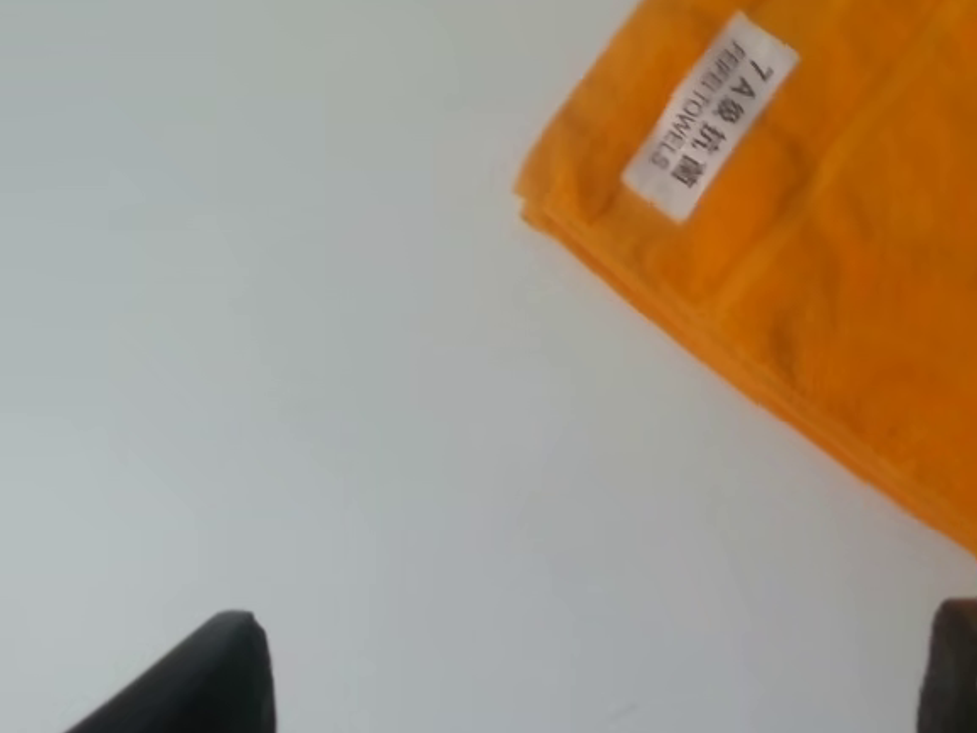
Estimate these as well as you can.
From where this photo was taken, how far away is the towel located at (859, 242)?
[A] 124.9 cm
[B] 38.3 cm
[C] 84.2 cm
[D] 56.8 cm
B
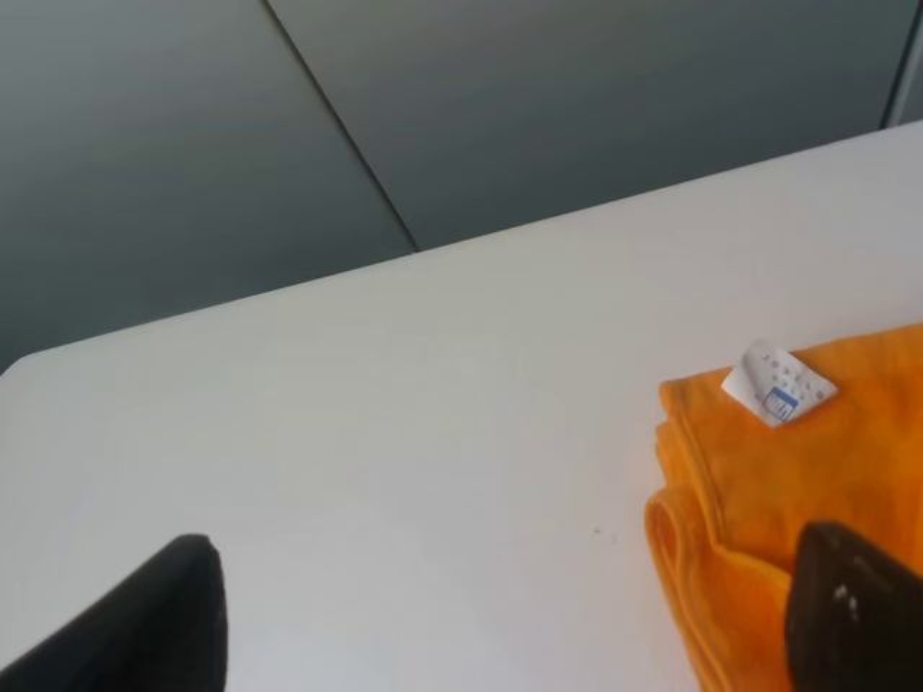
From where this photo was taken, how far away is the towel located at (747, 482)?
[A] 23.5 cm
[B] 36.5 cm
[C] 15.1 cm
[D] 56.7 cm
B
